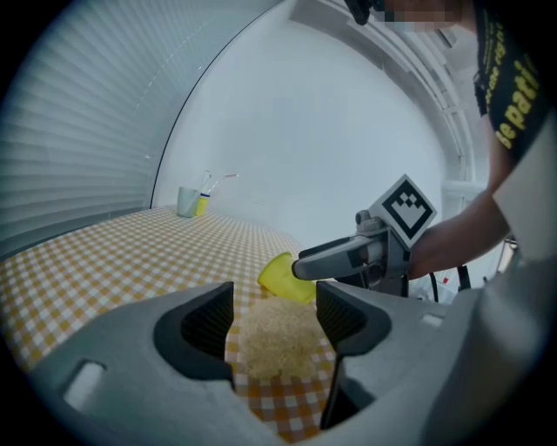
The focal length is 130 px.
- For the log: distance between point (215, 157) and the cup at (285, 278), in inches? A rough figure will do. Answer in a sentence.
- The cup at (285, 278) lies at a distance from point (215, 157) of about 27 inches.
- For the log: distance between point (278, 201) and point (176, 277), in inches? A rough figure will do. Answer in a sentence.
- Point (176, 277) lies at a distance from point (278, 201) of about 25 inches.
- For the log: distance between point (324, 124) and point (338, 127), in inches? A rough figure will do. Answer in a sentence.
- Point (338, 127) lies at a distance from point (324, 124) of about 4 inches.
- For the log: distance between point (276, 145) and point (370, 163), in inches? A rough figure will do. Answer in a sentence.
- Point (370, 163) lies at a distance from point (276, 145) of about 27 inches.
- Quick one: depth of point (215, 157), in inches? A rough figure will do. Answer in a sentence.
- The distance between the lens and point (215, 157) is 24 inches.
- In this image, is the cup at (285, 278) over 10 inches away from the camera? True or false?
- false
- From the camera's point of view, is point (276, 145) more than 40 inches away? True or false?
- false
